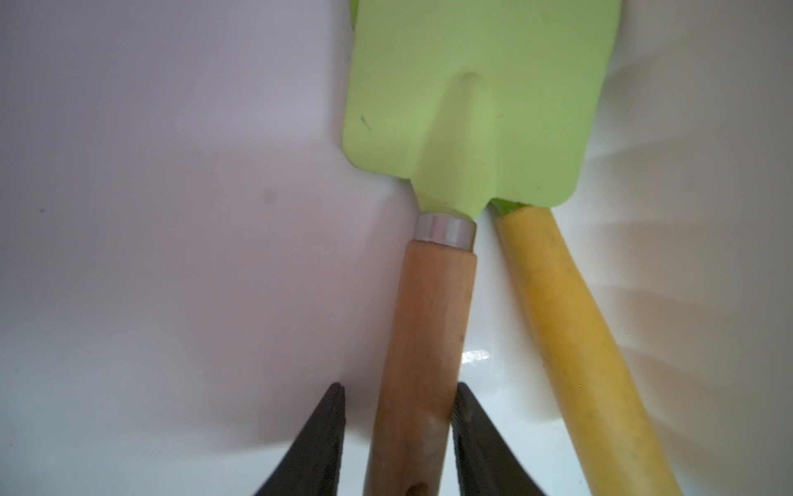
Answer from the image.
Determine whether the gripper is lined up with the shovel to a tolerance of 5cm.
(1) No (2) Yes
=> (1)
depth from camera for the shovel
(1) 23cm (2) 8cm (3) 4cm (4) 13cm
=> (2)
